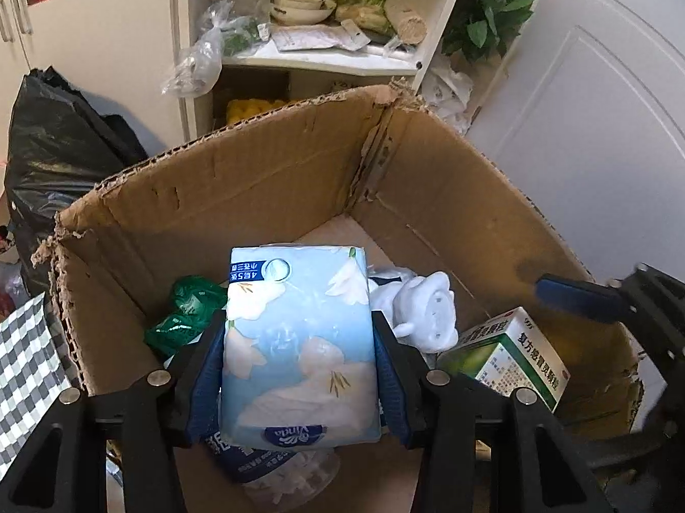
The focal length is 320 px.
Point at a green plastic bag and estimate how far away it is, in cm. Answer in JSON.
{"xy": [197, 297], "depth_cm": 21.2}
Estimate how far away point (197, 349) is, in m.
0.092
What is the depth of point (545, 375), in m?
0.147
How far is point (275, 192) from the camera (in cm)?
20.2
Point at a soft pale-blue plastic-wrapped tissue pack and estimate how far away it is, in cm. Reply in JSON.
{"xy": [300, 385], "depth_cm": 9.1}
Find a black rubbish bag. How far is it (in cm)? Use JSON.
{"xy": [64, 147], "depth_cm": 44.7}
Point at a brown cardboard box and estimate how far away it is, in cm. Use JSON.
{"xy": [365, 156], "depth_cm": 23.2}
